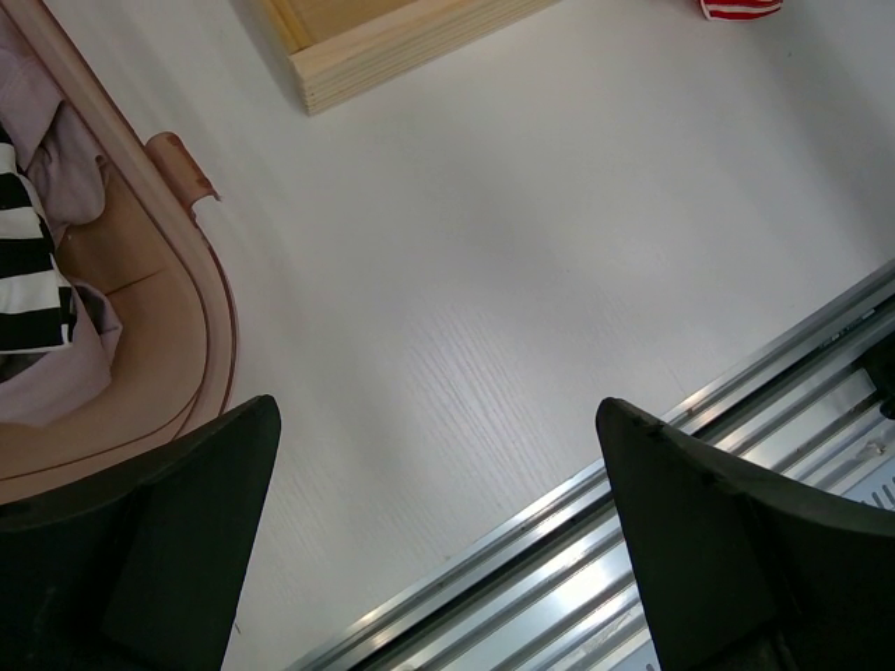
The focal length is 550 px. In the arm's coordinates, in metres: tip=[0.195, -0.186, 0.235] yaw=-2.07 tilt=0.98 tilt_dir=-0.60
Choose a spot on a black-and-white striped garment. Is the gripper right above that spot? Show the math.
Black-and-white striped garment: at (35, 292)
Going straight down, the gripper lands at: (394, 403)
Error right in the picture ~ -0.186 m
Error up in the picture ~ 0.052 m
Picture right, in the arm's axes = (cos(yaw), sin(yaw)) = (cos(-2.07), sin(-2.07)) = (-0.479, -0.878)
Picture up, in the arm's axes = (-sin(yaw), cos(yaw)) = (0.878, -0.479)
Move = error right * picture right + error up * picture up = -0.186 * (-0.479, -0.878) + 0.052 * (0.878, -0.479) = (0.135, 0.138) m
New position = tip + move = (0.195, -0.186) + (0.135, 0.138) = (0.330, -0.048) m
Distance to move = sqrt(0.135**2 + 0.138**2) = 0.193 m
Lined up (within 0.02 m)? 0.193 >= 0.02, so no
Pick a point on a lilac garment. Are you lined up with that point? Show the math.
Lilac garment: at (60, 157)
Going straight down, the gripper lands at: (394, 403)
Error right in the picture ~ -0.199 m
Error up in the picture ~ 0.139 m
Picture right, in the arm's axes = (cos(yaw), sin(yaw)) = (cos(-2.07), sin(-2.07)) = (-0.479, -0.878)
Picture up, in the arm's axes = (-sin(yaw), cos(yaw)) = (0.878, -0.479)
Move = error right * picture right + error up * picture up = -0.199 * (-0.479, -0.878) + 0.139 * (0.878, -0.479) = (0.217, 0.108) m
New position = tip + move = (0.195, -0.186) + (0.217, 0.108) = (0.412, -0.078) m
Distance to move = sqrt(0.217**2 + 0.108**2) = 0.242 m
Lined up (within 0.02 m)? 0.242 >= 0.02, so no
